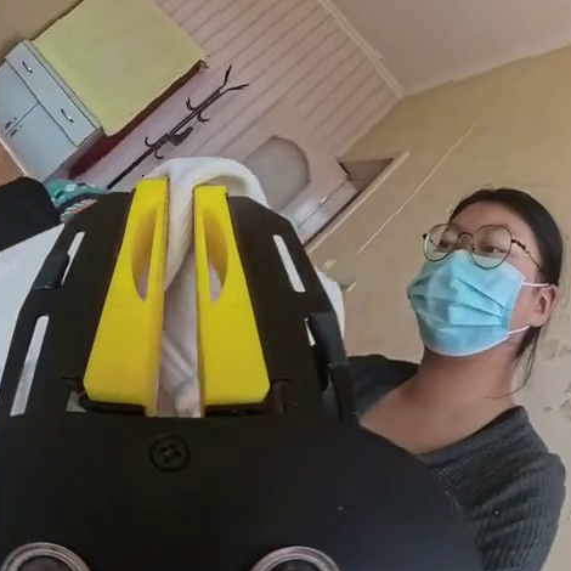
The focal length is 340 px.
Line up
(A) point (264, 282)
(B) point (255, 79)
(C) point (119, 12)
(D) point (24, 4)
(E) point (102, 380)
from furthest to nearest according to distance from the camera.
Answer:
(B) point (255, 79), (C) point (119, 12), (D) point (24, 4), (A) point (264, 282), (E) point (102, 380)

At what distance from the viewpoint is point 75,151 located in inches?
65.27

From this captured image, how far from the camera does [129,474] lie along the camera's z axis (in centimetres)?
4.9

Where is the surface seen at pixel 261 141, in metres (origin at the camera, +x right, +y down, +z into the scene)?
(-0.153, -1.094, 2.484)

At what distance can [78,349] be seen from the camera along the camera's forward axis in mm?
65

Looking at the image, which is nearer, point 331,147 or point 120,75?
point 120,75

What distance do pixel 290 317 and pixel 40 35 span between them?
2.520 metres

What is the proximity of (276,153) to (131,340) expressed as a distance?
2667 mm

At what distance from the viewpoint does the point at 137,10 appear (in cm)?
157.6

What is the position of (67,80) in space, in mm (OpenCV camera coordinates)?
(-1322, -1232, 1544)

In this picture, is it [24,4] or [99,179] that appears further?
[99,179]

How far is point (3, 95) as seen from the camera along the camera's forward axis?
135.7 cm

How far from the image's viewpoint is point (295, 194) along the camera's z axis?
2.682m

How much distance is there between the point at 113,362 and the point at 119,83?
7.442ft

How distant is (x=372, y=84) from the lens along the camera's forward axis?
2695 millimetres

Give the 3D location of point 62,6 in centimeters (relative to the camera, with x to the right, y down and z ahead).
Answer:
(-134.2, -172.2, 132.7)

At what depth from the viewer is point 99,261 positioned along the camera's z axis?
0.079m

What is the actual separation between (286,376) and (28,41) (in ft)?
8.076

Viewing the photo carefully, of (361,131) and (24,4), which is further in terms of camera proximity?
(361,131)

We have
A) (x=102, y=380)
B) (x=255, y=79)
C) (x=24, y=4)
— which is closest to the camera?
(x=102, y=380)

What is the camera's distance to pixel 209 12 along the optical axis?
205.7cm

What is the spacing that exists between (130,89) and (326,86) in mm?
1629

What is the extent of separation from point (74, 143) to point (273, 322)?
214.5 centimetres
